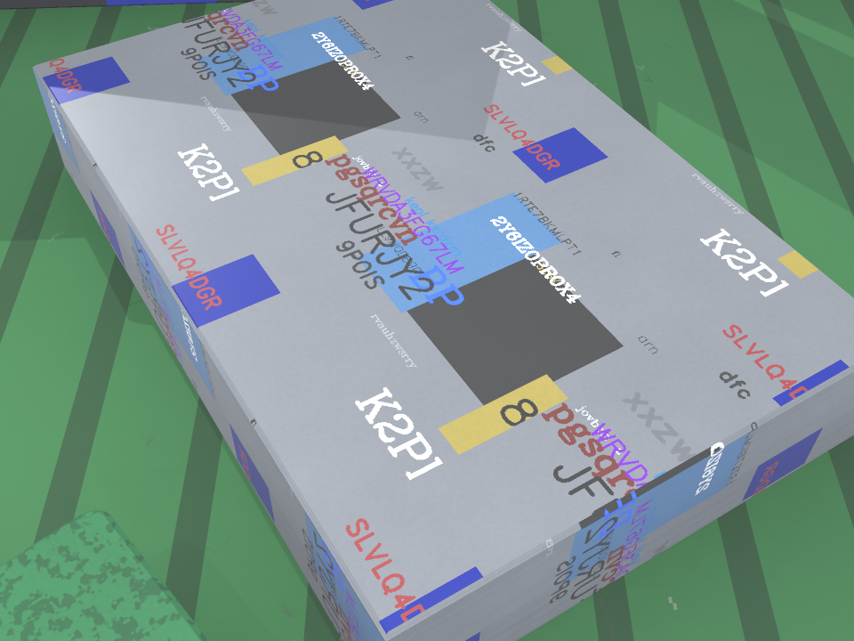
<question>Estimate the camera's range to the surface at (414, 579). (in inches) Leave out the unit.</question>
<answer>5.8</answer>
<question>Distance of the surface at (277, 561) from the lens, in inches? Leave out the unit.</question>
<answer>7.2</answer>
<question>How far do you reckon the surface at (277, 561) is from the surface at (159, 93), in inches? Leave out the unit.</question>
<answer>4.3</answer>
<question>how far away is the surface at (591, 632) from the camera in this shot
(in inches) Leave out the unit.</question>
<answer>6.9</answer>
<question>Camera-to-surface at (173, 275) range, in inches? Leave out the unit.</question>
<answer>7.4</answer>
<question>Compute the norm of the vector from the surface at (414, 579) to the surface at (173, 275). (in inches) Leave out the unit.</question>
<answer>3.0</answer>
<question>how far away is the surface at (423, 358) from the camera in this shot
(in inches) Leave out the unit.</question>
<answer>6.9</answer>
<question>Let me know the depth of the surface at (159, 93). (in inches) Leave out the unit.</question>
<answer>8.9</answer>
